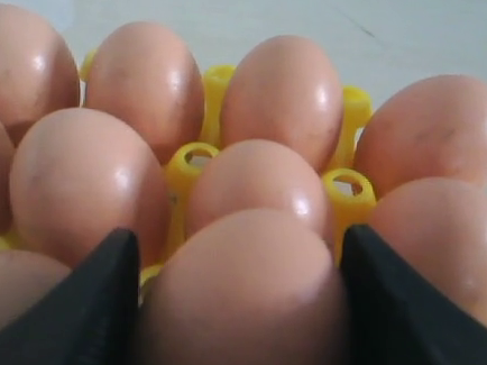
### Is the gripper's horizontal pixel coordinate larger or smaller than the cropped egg @ (442,127)'s, when x is measured from the left edge of the camera image?
smaller

### To nudge the cropped egg @ (442,127) with the gripper, which way should the gripper head, right or left, from the camera's view?
right

